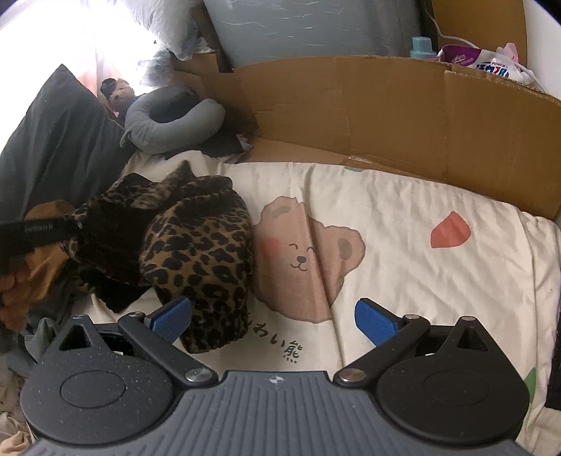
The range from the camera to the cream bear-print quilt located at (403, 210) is thirty-seven centimetres.
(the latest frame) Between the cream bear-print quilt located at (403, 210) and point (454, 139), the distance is fifteen centimetres.
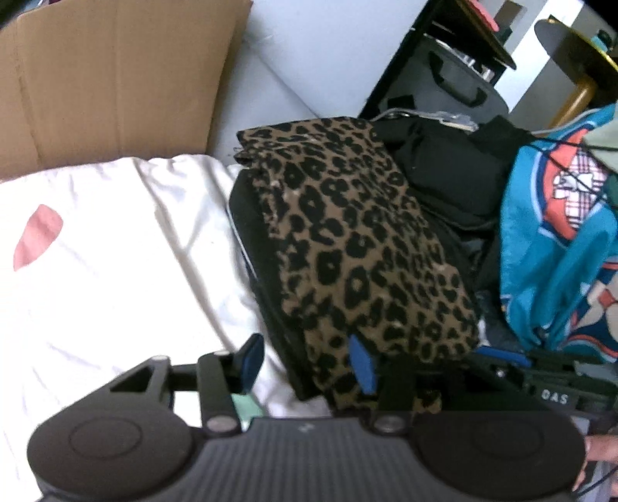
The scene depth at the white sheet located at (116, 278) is nineteen centimetres.
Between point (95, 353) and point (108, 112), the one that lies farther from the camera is point (108, 112).
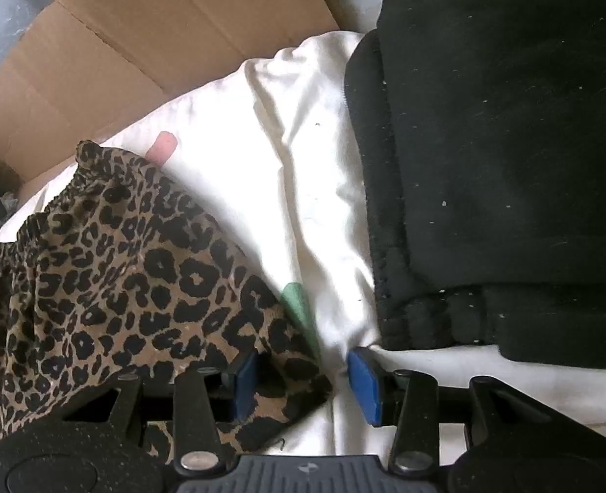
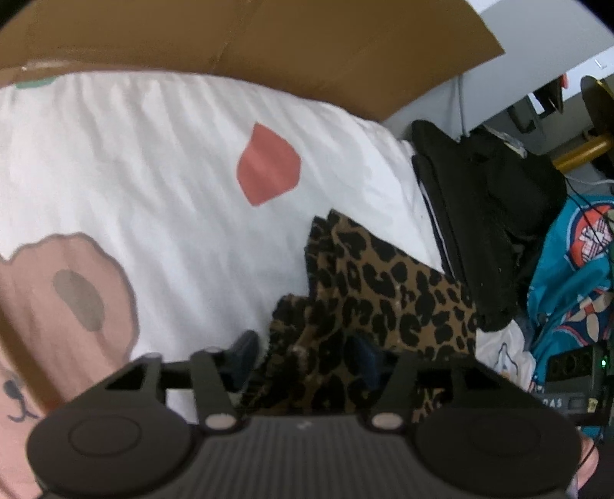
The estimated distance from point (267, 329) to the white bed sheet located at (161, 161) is thirteen centimetres.
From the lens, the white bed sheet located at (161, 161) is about sixteen centimetres away.
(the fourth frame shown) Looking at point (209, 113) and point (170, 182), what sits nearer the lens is point (170, 182).
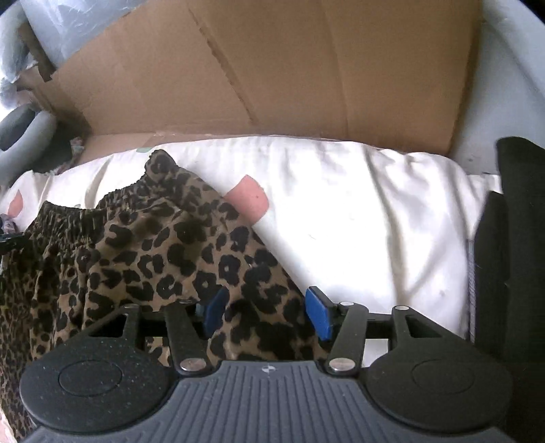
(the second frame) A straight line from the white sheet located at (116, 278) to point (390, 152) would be thirty-eight centimetres long.
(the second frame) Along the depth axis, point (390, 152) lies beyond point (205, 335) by eighteen centimetres.
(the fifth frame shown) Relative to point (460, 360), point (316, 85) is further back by fifteen centimetres.
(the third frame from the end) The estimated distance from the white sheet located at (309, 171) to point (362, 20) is seventeen centimetres.
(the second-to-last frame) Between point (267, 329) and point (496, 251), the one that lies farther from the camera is point (496, 251).
